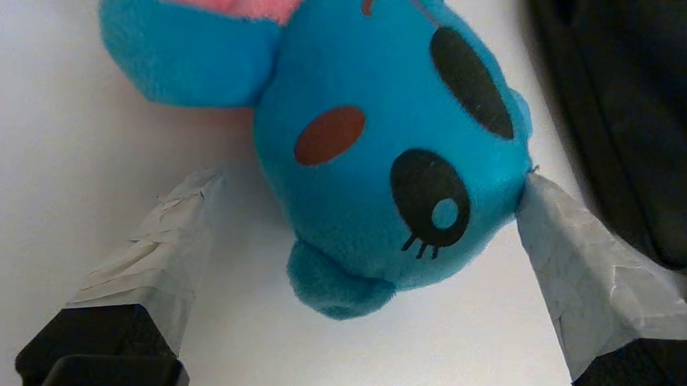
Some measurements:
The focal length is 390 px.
**Question:** What's the 3D distance the spot at <514, 34> to the spot at <491, 36>? Reply in plain English.
**Answer:** The spot at <514, 34> and the spot at <491, 36> are 2.1cm apart.

**Question:** Give me the depth of the spot at <667, 57>. Reply in plain English.
**Answer:** The camera sees the spot at <667, 57> at a depth of 26.6cm.

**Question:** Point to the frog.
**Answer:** I can't spot any frog.

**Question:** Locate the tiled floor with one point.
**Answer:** I don't see any tiled floor in this image.

**Question:** How far into the scene is the blue plush toy near <390, 154>, counting from the camera? Reply in plain English.
**Answer:** The camera sees the blue plush toy near <390, 154> at a depth of 10.7cm.

